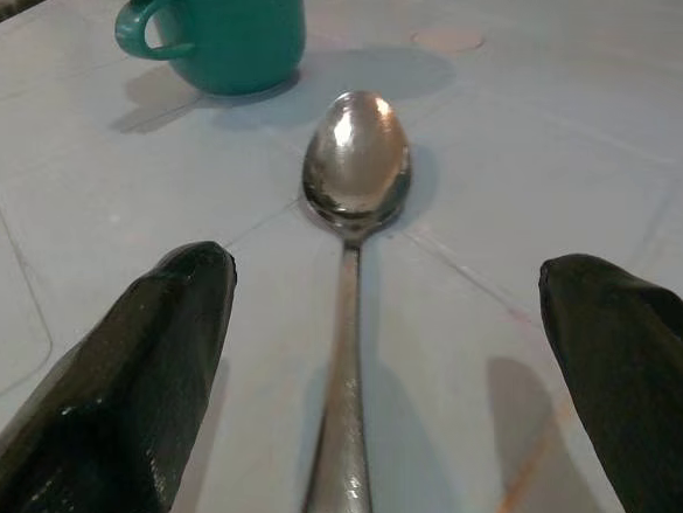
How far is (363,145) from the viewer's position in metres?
0.171

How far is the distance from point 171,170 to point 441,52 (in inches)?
7.31

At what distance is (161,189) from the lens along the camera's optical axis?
0.191 metres

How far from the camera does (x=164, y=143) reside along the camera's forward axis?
0.717ft

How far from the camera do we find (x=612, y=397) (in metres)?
0.076

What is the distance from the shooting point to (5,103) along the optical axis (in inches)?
10.43

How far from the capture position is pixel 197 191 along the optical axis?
0.189 m

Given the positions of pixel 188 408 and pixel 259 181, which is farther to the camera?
pixel 259 181

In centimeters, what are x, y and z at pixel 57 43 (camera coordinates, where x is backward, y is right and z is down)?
(-34.6, -21.1, -15.8)

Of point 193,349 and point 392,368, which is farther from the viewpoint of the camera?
point 392,368

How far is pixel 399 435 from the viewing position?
11.2 centimetres

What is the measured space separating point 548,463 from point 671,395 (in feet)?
0.173

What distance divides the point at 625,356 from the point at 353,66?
24.6 cm

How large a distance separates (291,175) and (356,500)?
127mm

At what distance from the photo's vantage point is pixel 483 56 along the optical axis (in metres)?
0.281

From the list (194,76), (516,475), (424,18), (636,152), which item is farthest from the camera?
(424,18)

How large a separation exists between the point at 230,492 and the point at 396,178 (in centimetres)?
11.0

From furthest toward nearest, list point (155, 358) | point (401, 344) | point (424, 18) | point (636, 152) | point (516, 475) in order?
point (424, 18)
point (636, 152)
point (401, 344)
point (516, 475)
point (155, 358)

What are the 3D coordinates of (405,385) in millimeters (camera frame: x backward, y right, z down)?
(-122, 16, 33)

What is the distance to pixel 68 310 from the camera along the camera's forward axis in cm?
14.4

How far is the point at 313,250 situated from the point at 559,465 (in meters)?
0.092

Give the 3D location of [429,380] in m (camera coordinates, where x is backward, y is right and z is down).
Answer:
(-0.123, 0.022, 0.032)
